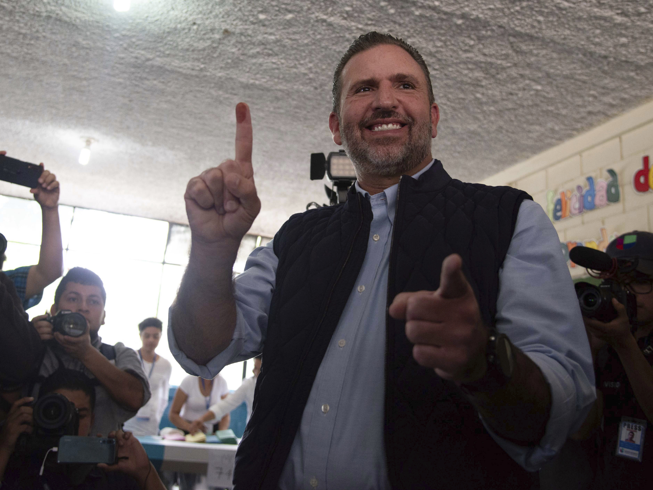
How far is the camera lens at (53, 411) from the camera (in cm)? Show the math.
Endpoints: (37, 409), (66, 409)
True size ≈ 8.7 cm
Size in pixels = 66 − 37 = 29 px
Focal length ≈ 520 px
Distance from the camera = focal length × true size ÷ size in pixels = 520 × 8.7 ÷ 29 = 156.0 cm
